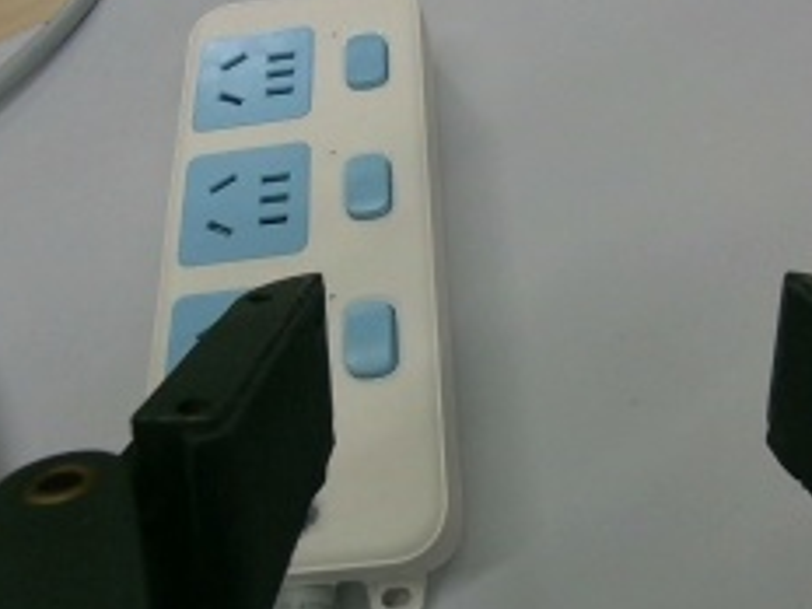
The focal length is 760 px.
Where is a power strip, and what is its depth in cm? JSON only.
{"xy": [306, 159], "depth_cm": 20.1}
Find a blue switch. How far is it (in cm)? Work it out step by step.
Location: (372, 337)
Endpoints: (371, 302), (371, 376)
Size in the image = 376 − 302 = 74 px
Real size ≈ 1.7 cm
Distance from the camera = focal length × real size ÷ size in the image = 760 × 1.7 ÷ 74 = 17.5 cm
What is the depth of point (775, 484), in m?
0.183
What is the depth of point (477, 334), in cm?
20.8
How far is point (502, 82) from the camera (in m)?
0.246
